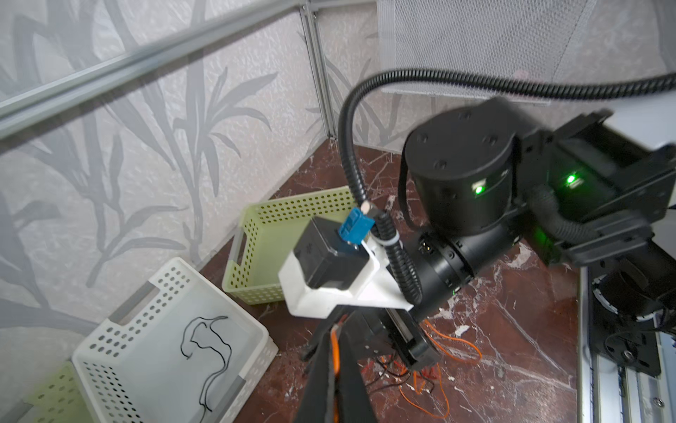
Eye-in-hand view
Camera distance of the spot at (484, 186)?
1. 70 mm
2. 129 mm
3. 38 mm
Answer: 2
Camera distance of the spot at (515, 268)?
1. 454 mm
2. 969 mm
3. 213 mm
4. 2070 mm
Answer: 1
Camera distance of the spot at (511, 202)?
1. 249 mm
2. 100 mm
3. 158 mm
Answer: 3
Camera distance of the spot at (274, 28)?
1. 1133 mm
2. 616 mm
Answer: 2
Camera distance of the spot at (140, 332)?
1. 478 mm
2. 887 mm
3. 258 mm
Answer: 1
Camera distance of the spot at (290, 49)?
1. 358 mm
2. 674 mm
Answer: 2
